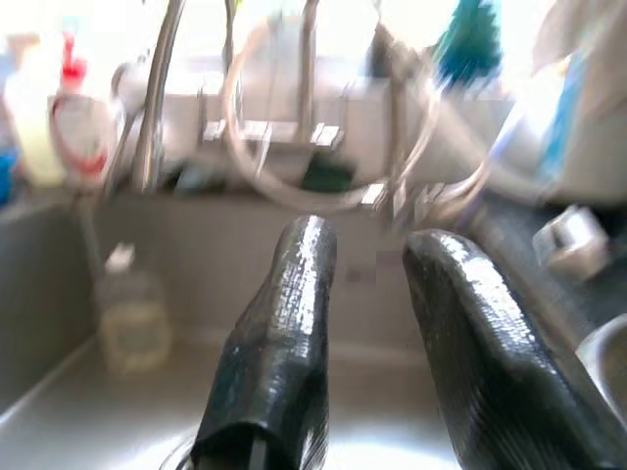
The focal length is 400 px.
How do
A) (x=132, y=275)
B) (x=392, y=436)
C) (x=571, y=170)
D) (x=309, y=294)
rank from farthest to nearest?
(x=132, y=275)
(x=392, y=436)
(x=571, y=170)
(x=309, y=294)

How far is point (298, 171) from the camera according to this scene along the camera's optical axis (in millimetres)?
532

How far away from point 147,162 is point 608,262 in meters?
0.378

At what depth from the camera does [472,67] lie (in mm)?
336

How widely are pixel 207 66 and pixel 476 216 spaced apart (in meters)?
0.456

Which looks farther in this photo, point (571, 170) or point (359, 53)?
point (359, 53)

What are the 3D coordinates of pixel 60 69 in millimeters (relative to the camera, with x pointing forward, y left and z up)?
(527, 341, 209)

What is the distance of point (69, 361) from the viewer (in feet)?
1.762

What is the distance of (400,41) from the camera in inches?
14.84

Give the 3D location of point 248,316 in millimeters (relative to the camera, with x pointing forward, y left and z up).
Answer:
(64, 11, -15)

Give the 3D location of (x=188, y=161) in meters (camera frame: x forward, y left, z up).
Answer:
(0.565, 0.180, 0.093)

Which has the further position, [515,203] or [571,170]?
[515,203]

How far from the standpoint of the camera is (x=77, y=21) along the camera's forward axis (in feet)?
1.832

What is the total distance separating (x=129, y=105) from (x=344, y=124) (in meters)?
0.297

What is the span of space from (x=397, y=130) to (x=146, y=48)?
0.396m

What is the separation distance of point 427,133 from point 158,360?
468 millimetres

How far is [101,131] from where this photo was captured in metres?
0.528

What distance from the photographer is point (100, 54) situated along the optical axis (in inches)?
21.10

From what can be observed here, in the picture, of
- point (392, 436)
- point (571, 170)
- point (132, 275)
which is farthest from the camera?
point (132, 275)

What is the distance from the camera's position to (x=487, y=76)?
332 millimetres

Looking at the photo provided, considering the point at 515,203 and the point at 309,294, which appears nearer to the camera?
the point at 309,294

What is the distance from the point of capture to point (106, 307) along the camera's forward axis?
52.2 centimetres
